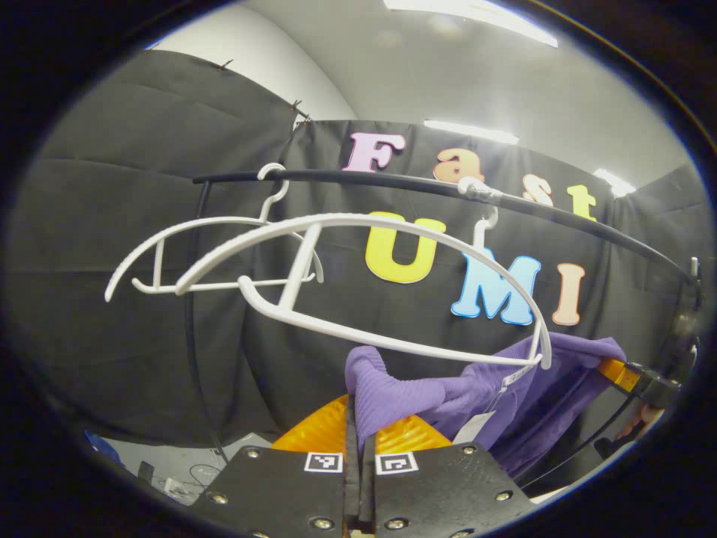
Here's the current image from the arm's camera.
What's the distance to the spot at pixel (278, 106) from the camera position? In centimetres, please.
101.1 cm
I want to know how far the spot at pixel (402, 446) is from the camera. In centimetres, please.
7.2 cm
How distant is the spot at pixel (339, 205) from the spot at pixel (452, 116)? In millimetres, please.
2440 mm
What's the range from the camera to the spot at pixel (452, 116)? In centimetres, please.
214.8 cm
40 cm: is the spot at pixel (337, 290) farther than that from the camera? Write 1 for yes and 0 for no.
1
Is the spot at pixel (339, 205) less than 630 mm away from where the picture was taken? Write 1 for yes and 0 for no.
0
